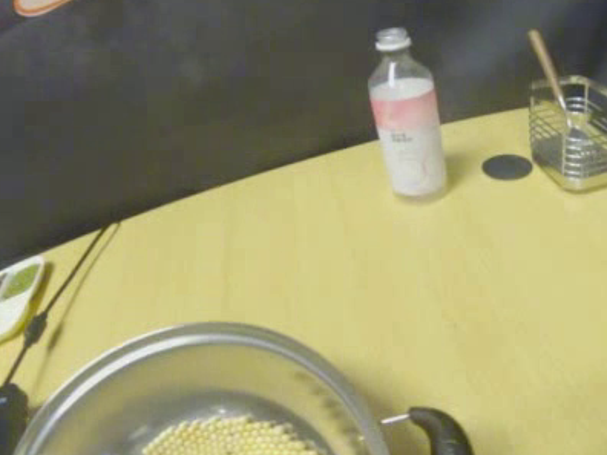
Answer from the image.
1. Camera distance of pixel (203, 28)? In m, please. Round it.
0.52 metres
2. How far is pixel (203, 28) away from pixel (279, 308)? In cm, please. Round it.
37 centimetres
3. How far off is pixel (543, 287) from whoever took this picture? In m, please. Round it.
0.36 metres
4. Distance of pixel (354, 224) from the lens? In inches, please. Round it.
20 inches
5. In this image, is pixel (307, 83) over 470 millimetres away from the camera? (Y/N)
Y
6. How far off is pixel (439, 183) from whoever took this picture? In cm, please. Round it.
50 centimetres
